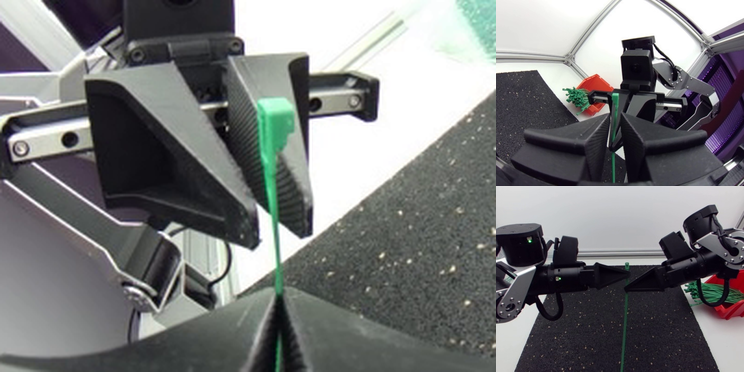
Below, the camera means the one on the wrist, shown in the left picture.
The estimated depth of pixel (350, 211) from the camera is 48.8 centimeters.
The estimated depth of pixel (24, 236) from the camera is 175.9 centimeters.
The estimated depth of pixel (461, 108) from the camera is 47.5 centimeters.
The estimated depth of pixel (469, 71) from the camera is 51.0 centimeters.
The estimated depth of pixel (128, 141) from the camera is 14.2 centimeters.
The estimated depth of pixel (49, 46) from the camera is 68.2 centimeters.
